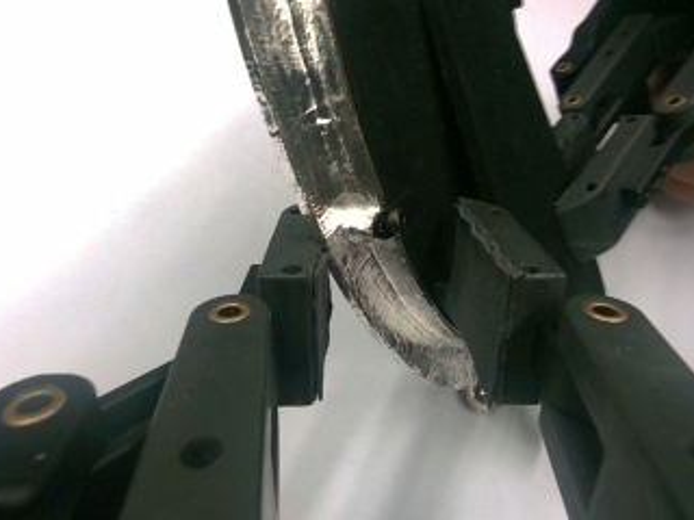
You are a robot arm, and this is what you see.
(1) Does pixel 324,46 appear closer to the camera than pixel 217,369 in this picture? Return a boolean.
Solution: false
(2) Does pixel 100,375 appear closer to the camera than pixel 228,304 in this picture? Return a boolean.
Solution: false
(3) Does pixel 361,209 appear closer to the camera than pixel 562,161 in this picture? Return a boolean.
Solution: true
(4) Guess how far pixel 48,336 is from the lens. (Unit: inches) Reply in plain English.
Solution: It's about 6.1 inches away.
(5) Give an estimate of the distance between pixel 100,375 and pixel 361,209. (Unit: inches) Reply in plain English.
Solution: My estimate is 4.2 inches.
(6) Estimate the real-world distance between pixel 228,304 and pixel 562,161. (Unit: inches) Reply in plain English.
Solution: Best guess: 4.4 inches.
